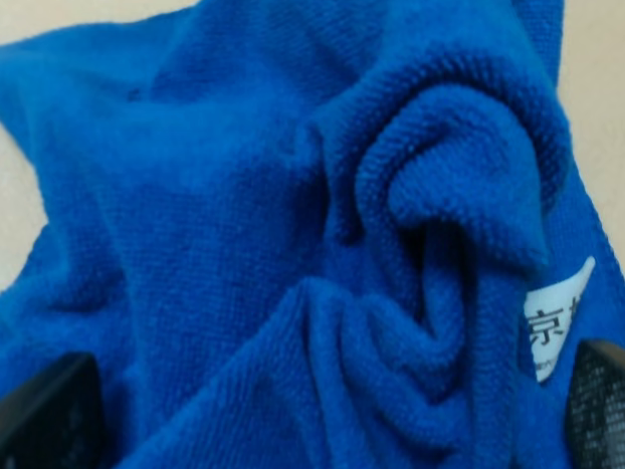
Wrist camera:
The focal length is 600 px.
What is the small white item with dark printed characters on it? It looks like a label or tag attached to the fabric.
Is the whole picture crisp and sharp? No, the picture is somewhat soft, and the dark shapes at the lower edges are blurry.
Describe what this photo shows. A crumpled blue cloth with a towel-like texture lies in folds on a pale beige surface. A white tag with dark characters shows at the right, and dark gripper fingers poke in at the lower left and right edges.
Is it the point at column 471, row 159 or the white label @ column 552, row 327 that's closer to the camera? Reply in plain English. the point at column 471, row 159
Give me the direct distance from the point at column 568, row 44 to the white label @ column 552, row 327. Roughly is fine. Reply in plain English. Straight line: 9 centimetres.
